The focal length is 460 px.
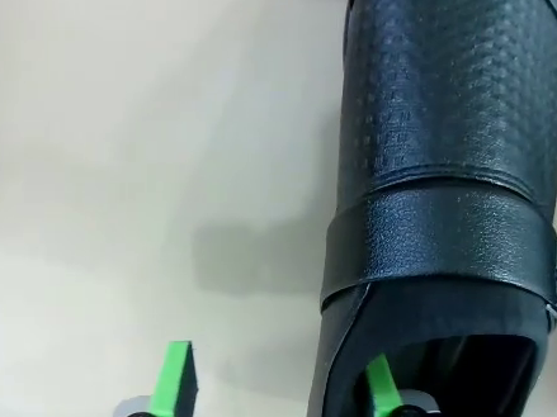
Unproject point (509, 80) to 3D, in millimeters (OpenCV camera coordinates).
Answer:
(64, -36, 113)

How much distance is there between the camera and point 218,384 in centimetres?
22.6

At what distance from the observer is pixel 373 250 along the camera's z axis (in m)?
0.11

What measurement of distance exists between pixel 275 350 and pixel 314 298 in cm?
3.5

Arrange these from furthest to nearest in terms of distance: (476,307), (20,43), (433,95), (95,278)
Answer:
(95,278) → (20,43) → (433,95) → (476,307)

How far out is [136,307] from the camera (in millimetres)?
214

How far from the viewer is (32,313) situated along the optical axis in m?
0.22

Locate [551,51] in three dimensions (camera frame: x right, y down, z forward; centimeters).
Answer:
(8.7, -5.1, 12.3)

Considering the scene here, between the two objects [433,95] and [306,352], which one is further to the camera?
[306,352]

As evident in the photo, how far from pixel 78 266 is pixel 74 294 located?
1.7 cm

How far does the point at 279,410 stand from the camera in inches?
9.03

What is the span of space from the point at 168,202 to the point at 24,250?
0.09 m

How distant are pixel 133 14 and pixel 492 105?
13.8cm

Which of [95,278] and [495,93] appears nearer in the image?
[495,93]

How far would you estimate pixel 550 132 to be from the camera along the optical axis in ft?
0.39

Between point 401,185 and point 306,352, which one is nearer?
point 401,185

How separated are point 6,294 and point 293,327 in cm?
15.6

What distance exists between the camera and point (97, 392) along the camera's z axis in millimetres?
237

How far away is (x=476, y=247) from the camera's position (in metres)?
0.10

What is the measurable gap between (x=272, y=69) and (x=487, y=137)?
0.302ft

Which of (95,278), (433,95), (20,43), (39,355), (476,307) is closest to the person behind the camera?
(476,307)

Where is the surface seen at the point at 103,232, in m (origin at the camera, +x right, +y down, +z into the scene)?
(-0.080, 0.011, 0.201)

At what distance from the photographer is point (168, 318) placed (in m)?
0.21
